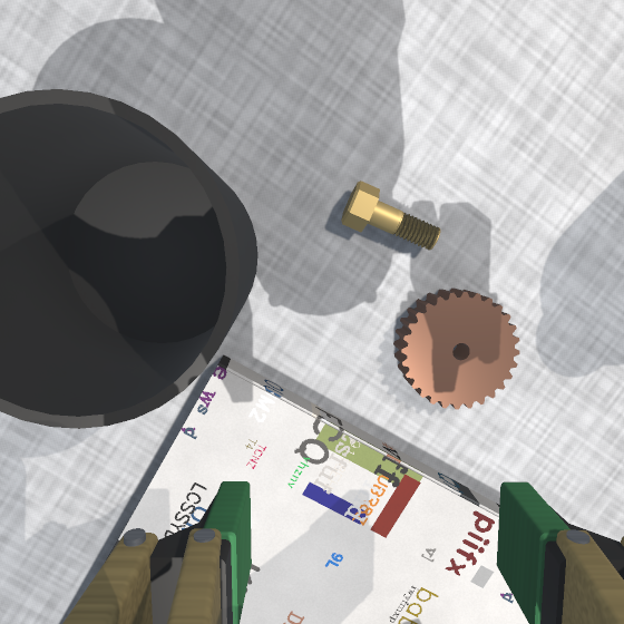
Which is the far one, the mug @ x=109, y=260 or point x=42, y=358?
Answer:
The mug @ x=109, y=260.
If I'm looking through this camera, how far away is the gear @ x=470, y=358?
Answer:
Roughly 201mm.
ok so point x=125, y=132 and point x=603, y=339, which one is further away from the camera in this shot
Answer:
Point x=603, y=339.
